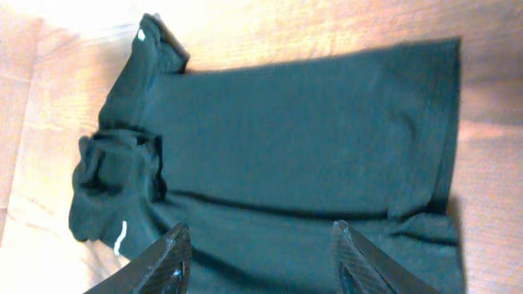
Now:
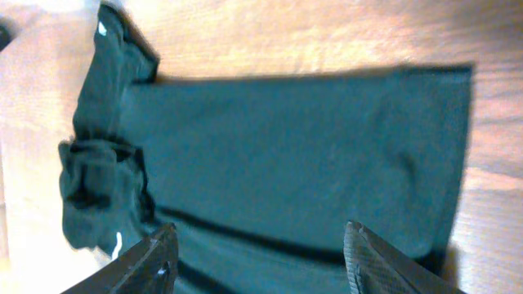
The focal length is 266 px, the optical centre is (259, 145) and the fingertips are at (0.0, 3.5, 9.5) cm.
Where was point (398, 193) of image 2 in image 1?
[401, 150]
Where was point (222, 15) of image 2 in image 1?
[249, 19]
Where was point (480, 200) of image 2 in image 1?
[473, 148]
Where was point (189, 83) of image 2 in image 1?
[215, 74]
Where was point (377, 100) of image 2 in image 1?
[380, 70]
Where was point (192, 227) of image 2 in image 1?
[201, 205]
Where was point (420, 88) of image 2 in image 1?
[416, 58]
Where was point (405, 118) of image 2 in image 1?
[405, 83]
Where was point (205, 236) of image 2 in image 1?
[214, 212]
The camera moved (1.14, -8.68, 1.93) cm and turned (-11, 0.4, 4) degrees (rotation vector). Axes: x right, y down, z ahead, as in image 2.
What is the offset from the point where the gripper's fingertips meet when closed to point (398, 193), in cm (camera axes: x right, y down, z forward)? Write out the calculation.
Same point in image 1: (401, 150)
Lens distortion: small
Without the rotation = (401, 150) rotated by (11, -0.4, -4) degrees = (399, 88)
Parallax in y = 88 − 193 = -105 px
Pixels from centre = 88 − 145 = -57 px
Depth = (focal length × move down − pixels from centre × move ahead) / parallax = (266 × (-8.68) − (-57) × 1.93) / (-105) = (-2308.88 − (-110.01)) / (-105) = -2198.87 / (-105) = 20.9 cm
Right of the camera = (x − centre x) × depth / focal length = (398 − 259) × 20.9 / 266 = 10.9 cm
Down from the camera = (y − centre y) × depth / focal length = (193 − 145) × 20.9 / 266 = 3.8 cm
Offset = (right, down, depth) − fingertips = (10.9, 3.8, 20.9) − (0.0, 3.5, 9.5) = (10.9, 0.3, 11.4) cm
Is that point where the fingertips would close? no
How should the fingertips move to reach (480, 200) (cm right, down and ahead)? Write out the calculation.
Same point in image 1: (473, 148)
Lens distortion: small
Without the rotation = (473, 148) rotated by (11, -0.4, -4) degrees = (472, 81)
Parallax in y = 81 − 200 = -119 px
Pixels from centre = 81 − 145 = -64 px
Depth = (focal length × move down − pixels from centre × move ahead) / parallax = (266 × (-8.68) − (-64) × 1.93) / (-119) = (-2308.88 − (-123.52)) / (-119) = -2185.36 / (-119) = 18.4 cm
Right of the camera ≈ 15.5 cm
Down from the camera ≈ 3.8 cm
Offset = (right, down, depth) − fingertips = (15.5, 3.8, 18.4) − (0.0, 3.5, 9.5) = (15.5, 0.3, 8.9) cm
Is that point where the fingertips would close? no
